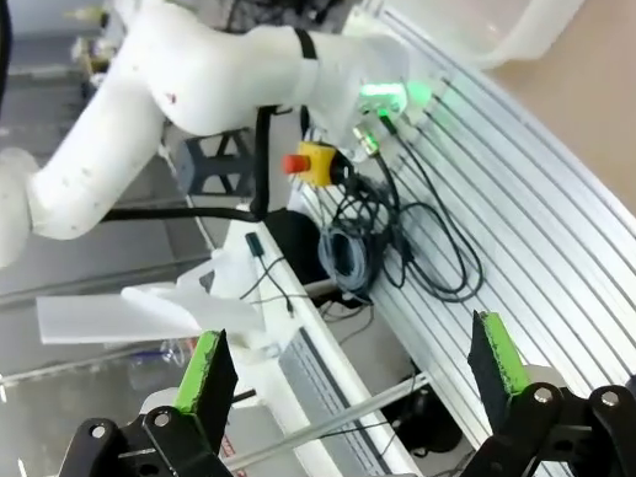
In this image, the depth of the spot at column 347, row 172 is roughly 0.800 metres.
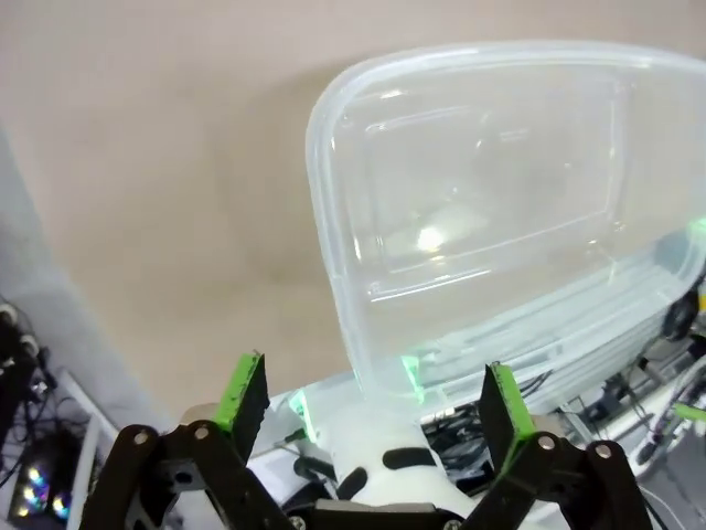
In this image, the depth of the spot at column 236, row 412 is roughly 0.107 metres.
